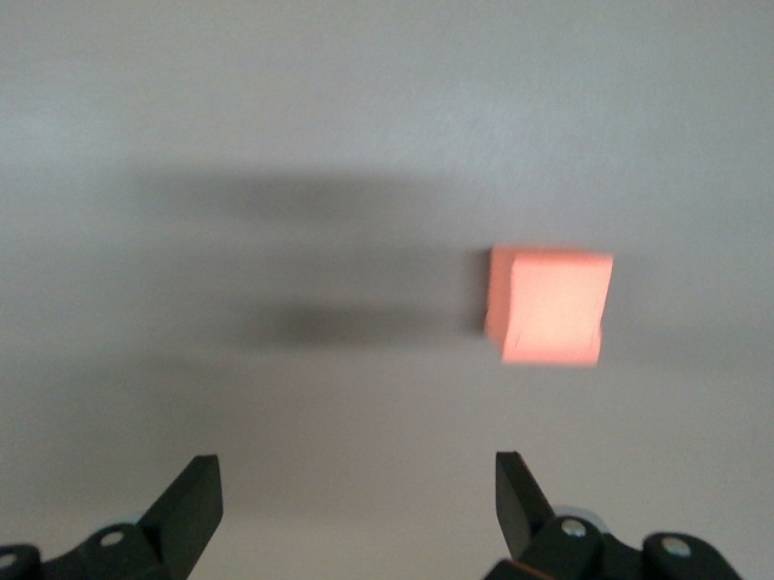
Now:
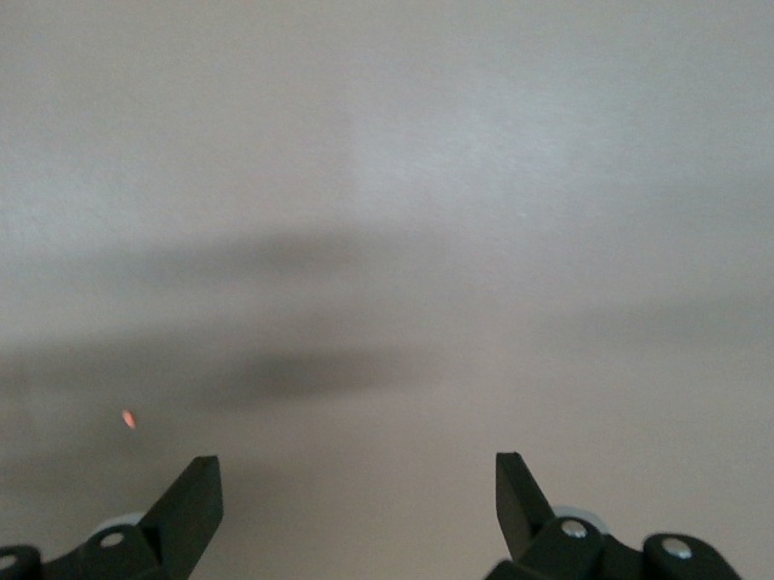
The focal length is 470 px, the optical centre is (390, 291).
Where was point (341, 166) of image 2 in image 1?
[129, 202]
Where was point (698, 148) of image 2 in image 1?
[487, 233]
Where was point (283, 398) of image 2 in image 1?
[70, 416]
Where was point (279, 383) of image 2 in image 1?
[66, 402]
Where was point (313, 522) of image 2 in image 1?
hidden
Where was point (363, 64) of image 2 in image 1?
[154, 103]
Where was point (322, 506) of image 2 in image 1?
[106, 521]
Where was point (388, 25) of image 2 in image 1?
[180, 67]
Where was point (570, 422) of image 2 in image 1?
[347, 475]
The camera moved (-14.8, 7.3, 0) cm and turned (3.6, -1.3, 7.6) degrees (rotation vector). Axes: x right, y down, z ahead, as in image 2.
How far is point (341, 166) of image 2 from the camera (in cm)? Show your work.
Match in image 1: (129, 202)
Lens distortion: small
Without the rotation = (129, 202) rotated by (-3.6, 1.3, -7.6) degrees = (137, 267)
Disparity in x = 137 − 341 = -204 px
Pixels from centre = 137 − 390 = -253 px
Depth = (focal length × move right − pixels from centre × move ahead) / disparity = (470 × (-14.8) − (-253) × 0) / (-204) = (-6956 − 0) / (-204) = -6956 / (-204) = 34.1 cm
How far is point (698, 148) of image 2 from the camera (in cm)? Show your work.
Match in image 1: (487, 233)
Lens distortion: small
Without the rotation = (487, 233) rotated by (-3.6, 1.3, -7.6) degrees = (491, 250)
Disparity in x = 491 − 698 = -207 px
Pixels from centre = 491 − 390 = 101 px
Depth = (focal length × move right − pixels from centre × move ahead) / disparity = (470 × (-14.8) − 101 × 0) / (-207) = (-6956 − 0) / (-207) = -6956 / (-207) = 33.6 cm
